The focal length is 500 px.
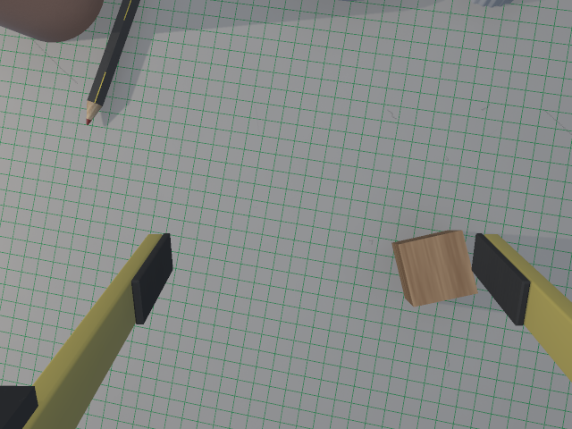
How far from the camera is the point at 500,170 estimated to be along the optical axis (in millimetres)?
277

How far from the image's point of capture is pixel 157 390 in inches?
11.51

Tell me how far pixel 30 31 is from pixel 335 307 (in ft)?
0.752

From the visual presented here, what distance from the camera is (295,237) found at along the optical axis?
28.7 cm

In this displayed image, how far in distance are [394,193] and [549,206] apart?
0.083m

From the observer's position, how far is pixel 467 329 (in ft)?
0.906

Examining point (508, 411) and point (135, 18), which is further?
point (135, 18)

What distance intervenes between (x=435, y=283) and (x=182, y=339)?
5.75 inches

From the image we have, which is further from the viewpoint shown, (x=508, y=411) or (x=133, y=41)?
(x=133, y=41)

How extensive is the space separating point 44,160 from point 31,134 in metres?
0.018

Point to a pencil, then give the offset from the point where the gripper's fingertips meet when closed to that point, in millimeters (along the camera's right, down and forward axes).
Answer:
[111,57], offset (-114, -104, 118)

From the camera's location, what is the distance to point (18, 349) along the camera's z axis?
0.302 m

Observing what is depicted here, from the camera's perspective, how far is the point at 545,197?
274mm

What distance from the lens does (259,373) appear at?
287 mm

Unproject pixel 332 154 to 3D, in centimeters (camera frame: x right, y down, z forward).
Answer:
(2.6, -3.4, 28.7)

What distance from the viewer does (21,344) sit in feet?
0.989

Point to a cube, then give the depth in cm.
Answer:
(434, 267), 24.8 cm

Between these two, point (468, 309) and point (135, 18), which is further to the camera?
point (135, 18)

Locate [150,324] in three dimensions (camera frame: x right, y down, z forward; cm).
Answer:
(-7.9, 6.5, 29.4)
